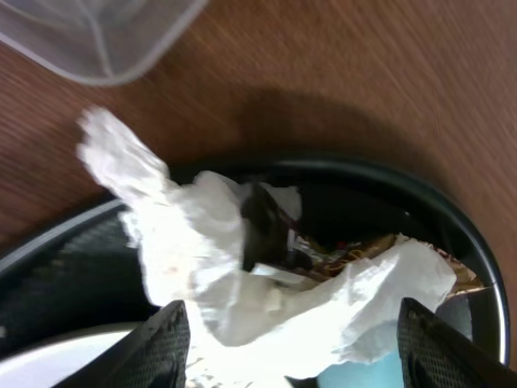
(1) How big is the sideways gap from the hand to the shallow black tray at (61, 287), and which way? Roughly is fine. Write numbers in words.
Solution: Nine centimetres to the left.
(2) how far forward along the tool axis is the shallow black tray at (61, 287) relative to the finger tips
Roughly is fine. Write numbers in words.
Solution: Three centimetres.
